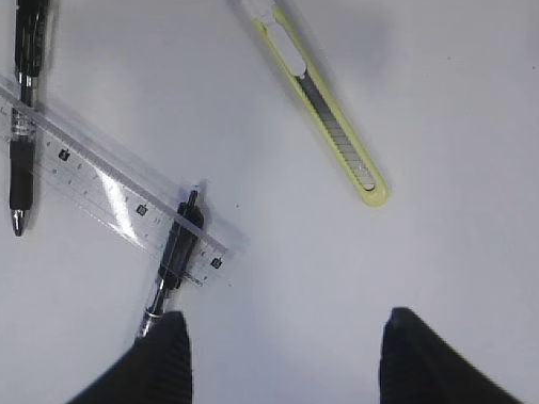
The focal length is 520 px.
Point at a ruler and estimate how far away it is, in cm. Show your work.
Location: (73, 163)
Endpoints: (79, 206), (114, 156)
Span in pixels = √((114 − 79)² + (206 − 156)²) = 61 px
Actual span ≈ 3.3 cm
Distance = focal length × actual span / span in pixels = 520 × 3.3 / 61 = 28.1 cm
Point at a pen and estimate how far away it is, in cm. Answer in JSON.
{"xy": [36, 5], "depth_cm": 26.9}
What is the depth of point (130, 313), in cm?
30.9
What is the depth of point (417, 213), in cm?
28.8
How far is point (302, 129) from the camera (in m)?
0.283
